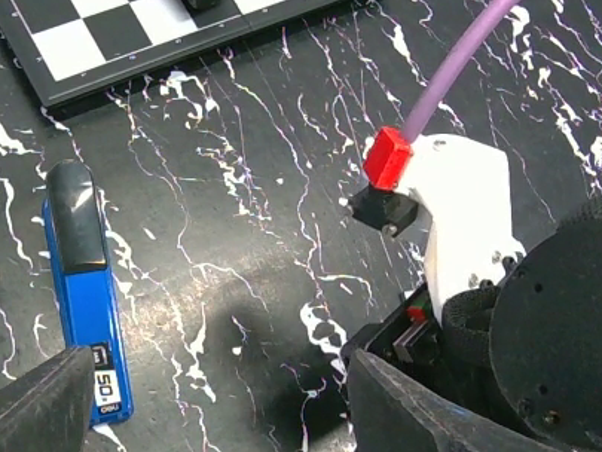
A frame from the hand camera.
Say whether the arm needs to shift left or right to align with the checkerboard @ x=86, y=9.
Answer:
left
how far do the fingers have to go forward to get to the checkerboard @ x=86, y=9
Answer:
313 millimetres
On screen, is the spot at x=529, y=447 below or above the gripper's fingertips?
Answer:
below
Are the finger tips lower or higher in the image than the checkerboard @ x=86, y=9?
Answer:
lower
